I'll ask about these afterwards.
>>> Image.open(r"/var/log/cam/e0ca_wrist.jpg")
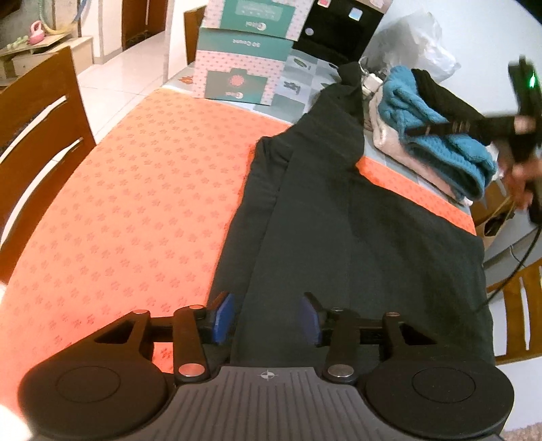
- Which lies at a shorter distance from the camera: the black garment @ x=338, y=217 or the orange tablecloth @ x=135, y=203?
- From the camera's viewpoint, the closer of the black garment @ x=338, y=217 and the orange tablecloth @ x=135, y=203 is the orange tablecloth.
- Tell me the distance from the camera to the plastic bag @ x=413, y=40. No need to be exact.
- The z-distance from the camera to the plastic bag @ x=413, y=40 is 49 cm.
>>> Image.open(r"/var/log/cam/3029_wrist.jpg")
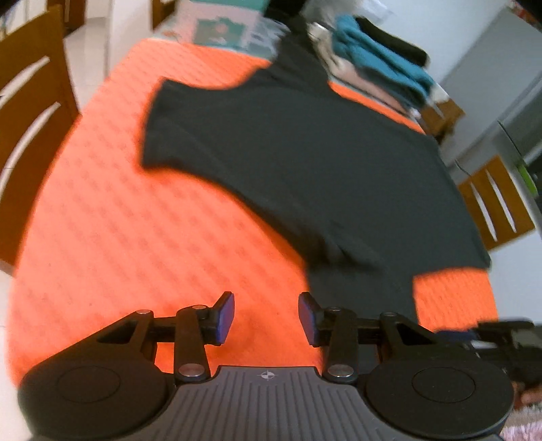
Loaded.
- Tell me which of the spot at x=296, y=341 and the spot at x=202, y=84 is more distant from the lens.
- For the spot at x=296, y=341 versus the spot at x=202, y=84, the deeper object is the spot at x=202, y=84.
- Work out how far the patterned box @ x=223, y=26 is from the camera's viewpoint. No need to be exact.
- Measured from the camera, the patterned box @ x=223, y=26 is 39 cm away.
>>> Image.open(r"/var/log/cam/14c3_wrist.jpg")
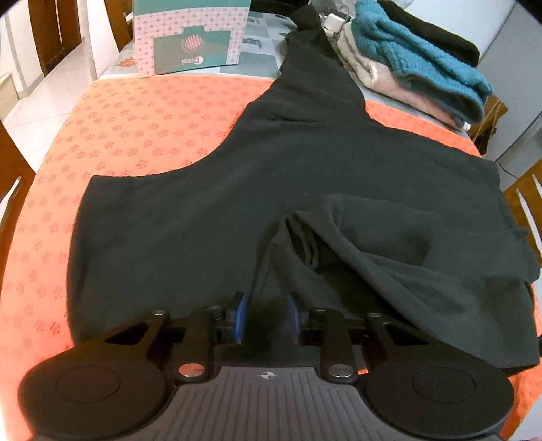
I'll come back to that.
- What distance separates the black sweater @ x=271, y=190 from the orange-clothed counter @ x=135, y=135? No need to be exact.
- From the black sweater @ x=271, y=190 to the orange-clothed counter @ x=135, y=135 it is 16 cm.
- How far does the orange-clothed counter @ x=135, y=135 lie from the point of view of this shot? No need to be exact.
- The orange-clothed counter @ x=135, y=135 has a depth from the camera of 23 cm.
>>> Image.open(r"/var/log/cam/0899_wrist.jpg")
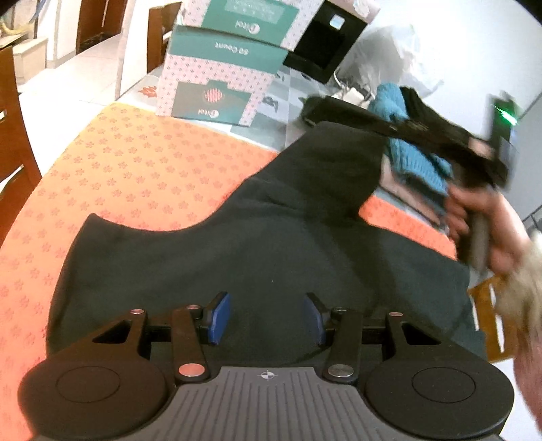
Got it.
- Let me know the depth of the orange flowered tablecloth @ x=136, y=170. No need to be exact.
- From the viewpoint of this photo, the orange flowered tablecloth @ x=136, y=170 is 27 cm away.
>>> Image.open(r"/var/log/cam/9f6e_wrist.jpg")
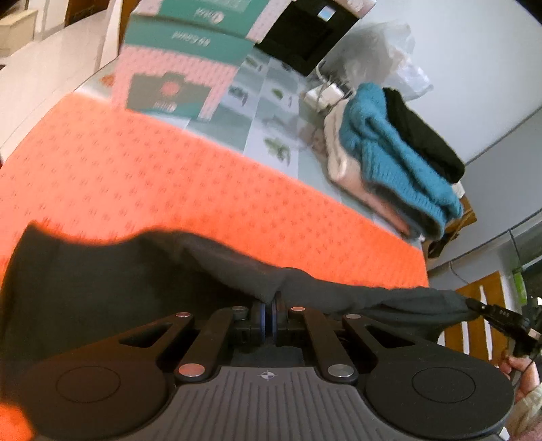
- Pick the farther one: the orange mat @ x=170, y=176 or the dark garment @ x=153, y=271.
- Of the orange mat @ x=170, y=176 and the dark garment @ x=153, y=271, the more remote from the camera is the orange mat.
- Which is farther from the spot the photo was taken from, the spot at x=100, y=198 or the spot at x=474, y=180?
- Ranking the spot at x=100, y=198 and the spot at x=474, y=180 by depth, the farther comes out as the spot at x=474, y=180.
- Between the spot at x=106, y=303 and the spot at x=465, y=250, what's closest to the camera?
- Comparing the spot at x=106, y=303 and the spot at x=465, y=250, the smaller distance from the camera belongs to the spot at x=106, y=303.
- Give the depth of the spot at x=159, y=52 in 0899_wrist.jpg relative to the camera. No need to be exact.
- The spot at x=159, y=52 in 0899_wrist.jpg lies at roughly 43 cm from the camera.
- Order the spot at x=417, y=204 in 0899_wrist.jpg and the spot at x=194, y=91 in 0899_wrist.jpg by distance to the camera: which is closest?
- Of the spot at x=194, y=91 in 0899_wrist.jpg and the spot at x=417, y=204 in 0899_wrist.jpg, the one nearer the lens is the spot at x=194, y=91 in 0899_wrist.jpg.
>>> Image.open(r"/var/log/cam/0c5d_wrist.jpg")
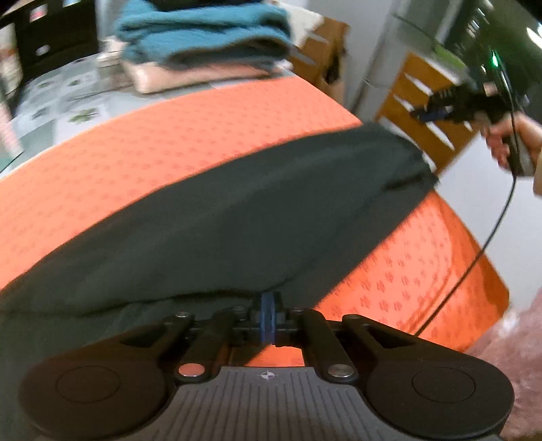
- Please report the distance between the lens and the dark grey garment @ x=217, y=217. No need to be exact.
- In camera coordinates, the dark grey garment @ x=217, y=217 has a depth of 24 cm.
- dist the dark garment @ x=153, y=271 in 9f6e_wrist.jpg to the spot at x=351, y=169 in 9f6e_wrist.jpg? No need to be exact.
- A string stretched from the dark garment @ x=153, y=271 in 9f6e_wrist.jpg to the spot at x=351, y=169 in 9f6e_wrist.jpg would measure 36 cm.
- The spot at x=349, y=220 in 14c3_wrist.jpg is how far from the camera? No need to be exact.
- The distance between the lens and the spot at x=349, y=220 in 14c3_wrist.jpg is 19 cm.
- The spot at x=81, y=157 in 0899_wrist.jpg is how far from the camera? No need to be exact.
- The spot at x=81, y=157 in 0899_wrist.jpg has a depth from the camera of 24 cm.
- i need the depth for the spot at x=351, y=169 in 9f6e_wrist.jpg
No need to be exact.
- The z-distance from the camera to the spot at x=351, y=169 in 9f6e_wrist.jpg is 43 cm.
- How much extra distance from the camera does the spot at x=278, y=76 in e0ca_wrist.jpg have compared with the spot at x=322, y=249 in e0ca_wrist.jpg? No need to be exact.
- Along the depth axis, the spot at x=278, y=76 in e0ca_wrist.jpg lies beyond the spot at x=322, y=249 in e0ca_wrist.jpg by 8 cm.
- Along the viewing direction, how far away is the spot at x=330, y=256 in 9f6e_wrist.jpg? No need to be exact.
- The spot at x=330, y=256 in 9f6e_wrist.jpg appears at a camera distance of 37 cm.
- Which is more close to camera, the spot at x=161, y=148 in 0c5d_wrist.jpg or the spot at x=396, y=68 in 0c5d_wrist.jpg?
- Comparing how far the spot at x=161, y=148 in 0c5d_wrist.jpg and the spot at x=396, y=68 in 0c5d_wrist.jpg are from the camera, the nearer is the spot at x=161, y=148 in 0c5d_wrist.jpg.
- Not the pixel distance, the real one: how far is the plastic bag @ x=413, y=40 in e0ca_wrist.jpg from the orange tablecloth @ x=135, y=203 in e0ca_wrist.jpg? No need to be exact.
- The distance of the plastic bag @ x=413, y=40 in e0ca_wrist.jpg from the orange tablecloth @ x=135, y=203 in e0ca_wrist.jpg is about 84 cm.
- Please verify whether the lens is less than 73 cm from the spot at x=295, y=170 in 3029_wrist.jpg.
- yes
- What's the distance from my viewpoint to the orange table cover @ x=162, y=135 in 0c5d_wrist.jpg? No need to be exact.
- Seen from the camera, the orange table cover @ x=162, y=135 in 0c5d_wrist.jpg lies at a depth of 31 cm.
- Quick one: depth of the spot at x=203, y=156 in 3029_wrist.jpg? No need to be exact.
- The spot at x=203, y=156 in 3029_wrist.jpg sits 27 cm from the camera.
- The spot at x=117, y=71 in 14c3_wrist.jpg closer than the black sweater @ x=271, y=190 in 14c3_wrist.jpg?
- no
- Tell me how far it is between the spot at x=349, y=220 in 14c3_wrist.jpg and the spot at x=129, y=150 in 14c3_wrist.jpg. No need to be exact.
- Measured in 3D, the distance from the spot at x=349, y=220 in 14c3_wrist.jpg to the spot at x=129, y=150 in 14c3_wrist.jpg is 22 cm.
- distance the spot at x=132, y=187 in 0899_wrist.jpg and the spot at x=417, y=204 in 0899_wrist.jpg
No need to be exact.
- The distance from the spot at x=132, y=187 in 0899_wrist.jpg to the spot at x=417, y=204 in 0899_wrist.jpg is 53 cm.
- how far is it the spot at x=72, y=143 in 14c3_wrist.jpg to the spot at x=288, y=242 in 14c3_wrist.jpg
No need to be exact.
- The vector from the spot at x=72, y=143 in 14c3_wrist.jpg to the spot at x=288, y=242 in 14c3_wrist.jpg has a length of 26 cm.
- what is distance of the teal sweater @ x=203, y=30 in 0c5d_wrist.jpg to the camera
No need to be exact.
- The distance from the camera to the teal sweater @ x=203, y=30 in 0c5d_wrist.jpg is 31 cm.
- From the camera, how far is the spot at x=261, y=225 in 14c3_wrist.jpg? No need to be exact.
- The spot at x=261, y=225 in 14c3_wrist.jpg appears at a camera distance of 21 cm.
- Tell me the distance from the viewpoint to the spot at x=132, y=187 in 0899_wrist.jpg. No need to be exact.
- Measured from the camera, the spot at x=132, y=187 in 0899_wrist.jpg is 25 cm away.
